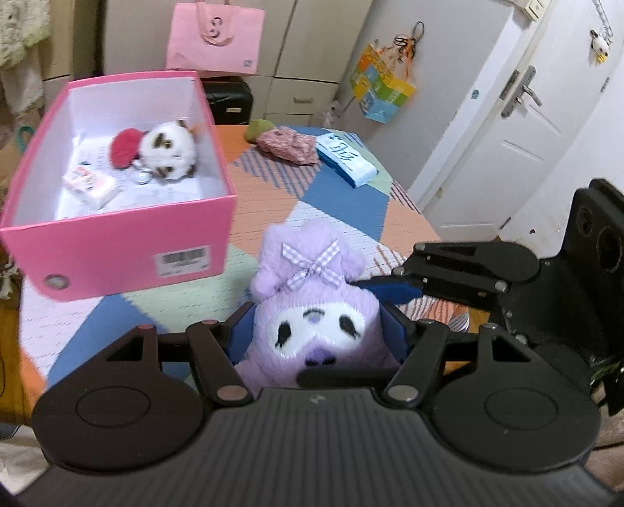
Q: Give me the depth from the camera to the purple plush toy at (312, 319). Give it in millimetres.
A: 131
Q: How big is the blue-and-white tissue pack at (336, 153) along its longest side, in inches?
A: 4.7
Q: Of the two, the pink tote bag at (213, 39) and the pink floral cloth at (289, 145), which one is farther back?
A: pink tote bag
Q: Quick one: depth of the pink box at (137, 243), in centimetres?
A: 19.8
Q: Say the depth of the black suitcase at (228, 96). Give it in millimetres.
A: 863
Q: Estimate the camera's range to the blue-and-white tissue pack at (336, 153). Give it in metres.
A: 0.484
